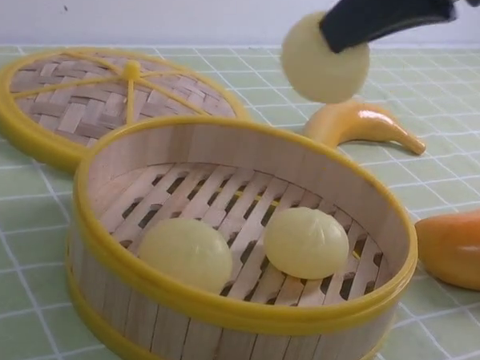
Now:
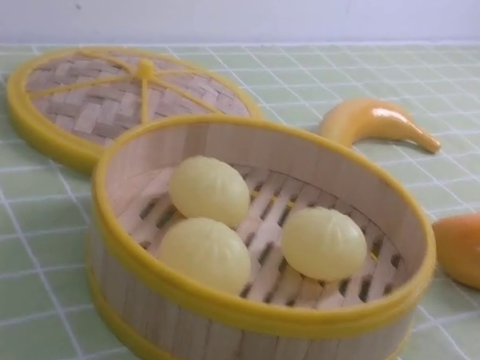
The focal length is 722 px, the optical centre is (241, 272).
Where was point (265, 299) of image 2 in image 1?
[246, 297]
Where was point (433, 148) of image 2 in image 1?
[419, 150]
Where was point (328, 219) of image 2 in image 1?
[311, 218]
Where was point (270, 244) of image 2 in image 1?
[252, 243]
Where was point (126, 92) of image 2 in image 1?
[111, 93]
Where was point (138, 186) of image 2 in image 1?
[120, 186]
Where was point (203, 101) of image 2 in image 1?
[189, 102]
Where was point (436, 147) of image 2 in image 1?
[421, 149]
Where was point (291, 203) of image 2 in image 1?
[275, 202]
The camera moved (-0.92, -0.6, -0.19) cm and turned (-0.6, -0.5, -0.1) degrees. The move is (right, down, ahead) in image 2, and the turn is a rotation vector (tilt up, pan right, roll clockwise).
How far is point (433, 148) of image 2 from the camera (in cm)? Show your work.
Match in image 1: (419, 150)
Lens distortion: small
Corrected for the turn = (419, 150) rotated by (0.6, 0.5, 0.1) degrees = (426, 142)
Shift in x = 426 - 433 = -7 px, too small to triangulate
Estimated depth: about 73.8 cm
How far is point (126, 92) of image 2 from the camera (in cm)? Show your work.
Match in image 1: (111, 93)
Lens distortion: small
Corrected for the turn = (111, 93) rotated by (0.6, 0.5, 0.1) degrees = (117, 85)
Shift in x = 117 - 126 = -9 px, too small to triangulate
Estimated depth: about 62.5 cm
